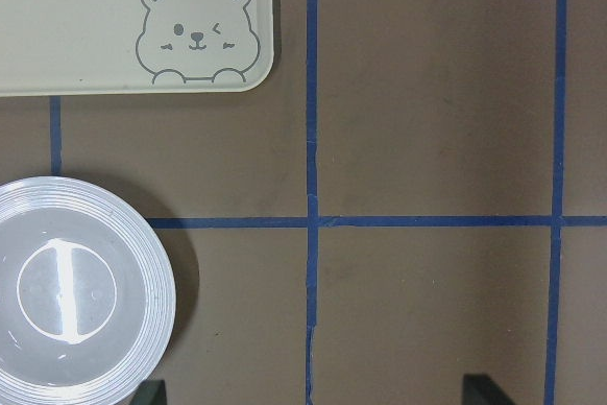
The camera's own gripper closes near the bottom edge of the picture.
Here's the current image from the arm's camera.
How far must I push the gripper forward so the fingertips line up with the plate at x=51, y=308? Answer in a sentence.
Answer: The approach depth from the fingertips to the plate at x=51, y=308 is about 30.4 centimeters.
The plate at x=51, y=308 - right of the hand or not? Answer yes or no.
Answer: No.
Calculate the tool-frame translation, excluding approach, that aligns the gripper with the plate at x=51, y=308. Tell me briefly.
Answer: Go 23.0 centimeters to the left and 6.9 centimeters down.
